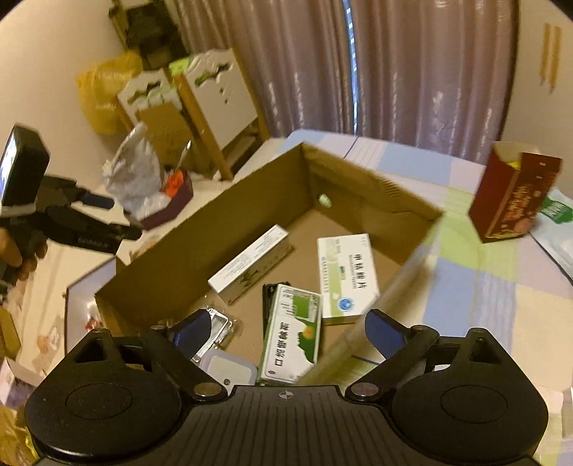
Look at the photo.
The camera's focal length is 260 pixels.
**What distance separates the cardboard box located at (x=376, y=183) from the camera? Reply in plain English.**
About 0.287 m from the camera.

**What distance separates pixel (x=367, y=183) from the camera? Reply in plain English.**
About 0.297 m from the camera.

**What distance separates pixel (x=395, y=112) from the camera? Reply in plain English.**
About 1.219 m from the camera.

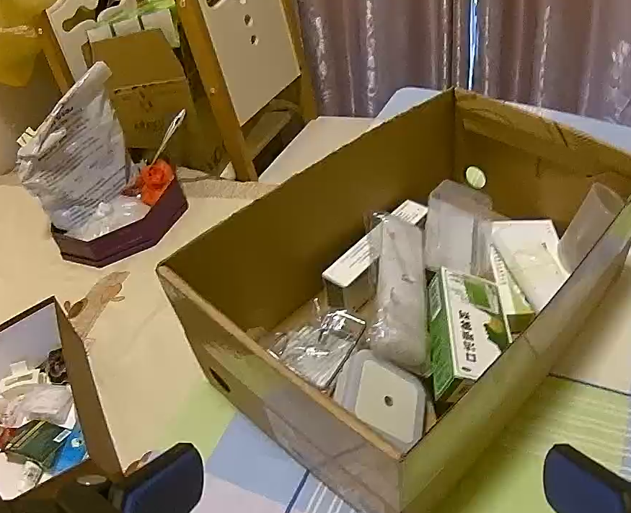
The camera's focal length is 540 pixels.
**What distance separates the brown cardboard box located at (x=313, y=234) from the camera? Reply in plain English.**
About 0.447 m from the camera.

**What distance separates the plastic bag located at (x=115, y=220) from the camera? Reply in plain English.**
About 1.022 m from the camera.

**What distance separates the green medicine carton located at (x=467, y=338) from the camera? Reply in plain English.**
About 0.372 m from the camera.

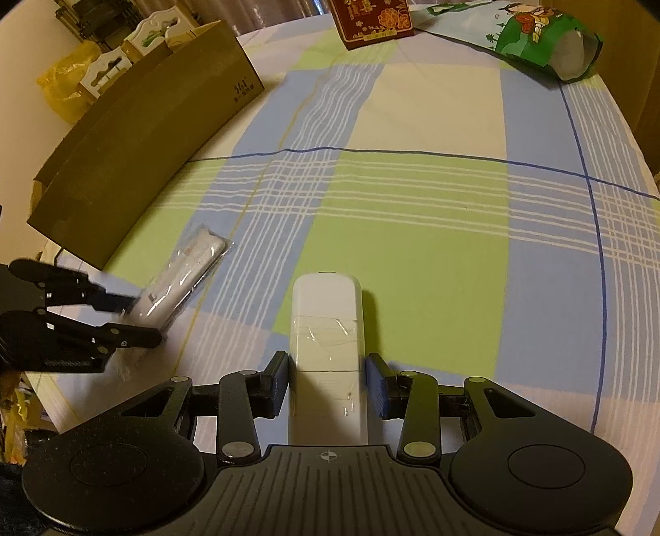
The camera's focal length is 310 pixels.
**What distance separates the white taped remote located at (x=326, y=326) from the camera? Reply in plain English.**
About 0.143 m from the camera.

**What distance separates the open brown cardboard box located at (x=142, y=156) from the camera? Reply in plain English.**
About 0.303 m from the camera.

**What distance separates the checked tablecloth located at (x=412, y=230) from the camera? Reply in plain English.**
About 0.216 m from the camera.

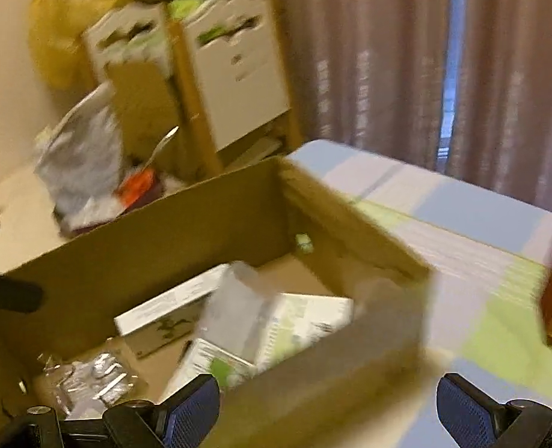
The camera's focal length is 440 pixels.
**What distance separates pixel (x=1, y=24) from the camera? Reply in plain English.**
About 1.222 m from the camera.

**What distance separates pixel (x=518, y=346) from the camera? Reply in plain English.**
About 0.366 m from the camera.

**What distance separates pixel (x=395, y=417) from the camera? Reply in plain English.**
About 0.334 m from the camera.

